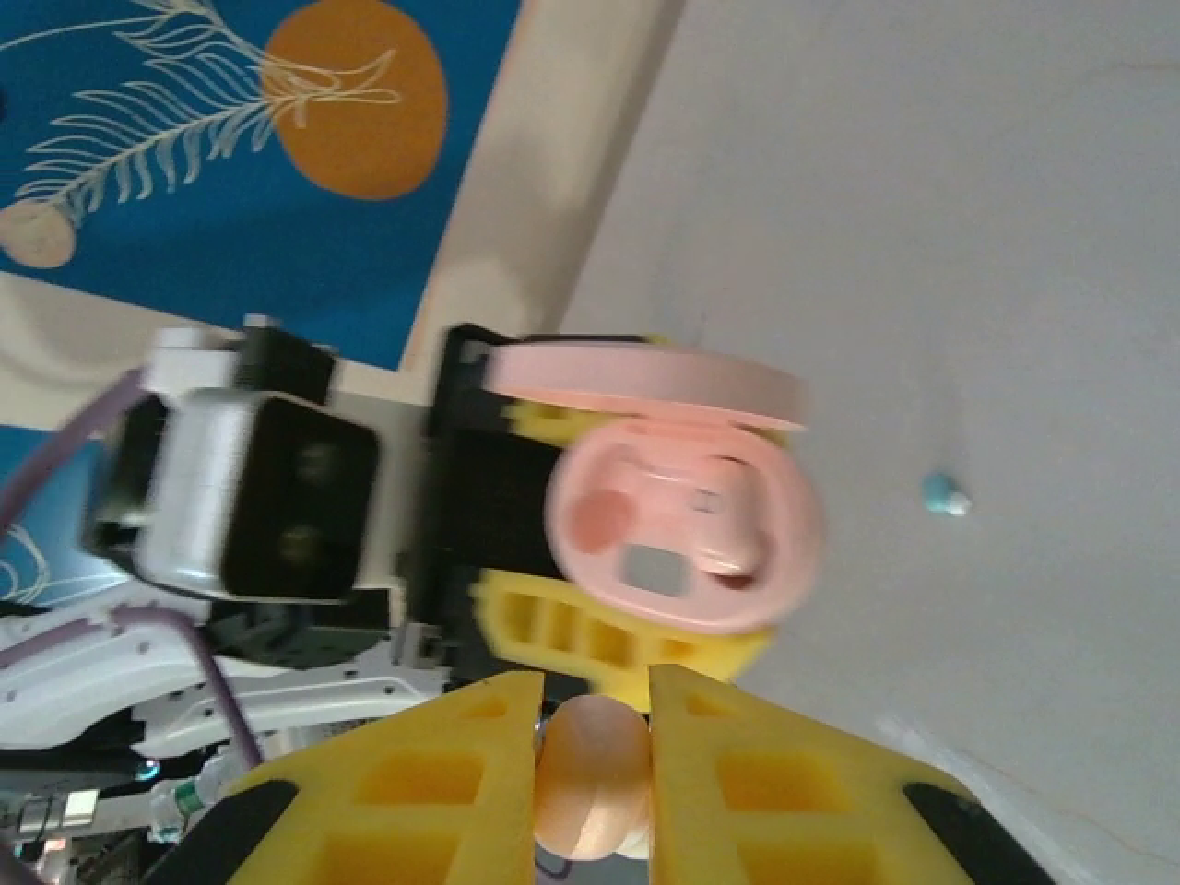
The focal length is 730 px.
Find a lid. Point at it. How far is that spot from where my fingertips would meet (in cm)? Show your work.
Where the fingertips would meet: at (596, 702), depth ≈ 9.4 cm
Lid: at (596, 377), depth ≈ 11.5 cm
Ahead = object depth - fingertip depth = 11.5 - 9.4 = 2.1 cm
Right of the fingertips ≈ 0.0 cm
Down from the fingertips ≈ -4.4 cm
Total distance = √(ahead² + right² + down²) = √(2.1² + 0.0² + (-4.4)²) = 4.9 cm
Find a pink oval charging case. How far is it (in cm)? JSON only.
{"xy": [686, 404], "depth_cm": 11.0}
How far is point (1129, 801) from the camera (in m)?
0.308
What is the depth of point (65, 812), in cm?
78.0
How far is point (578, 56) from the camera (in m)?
0.705
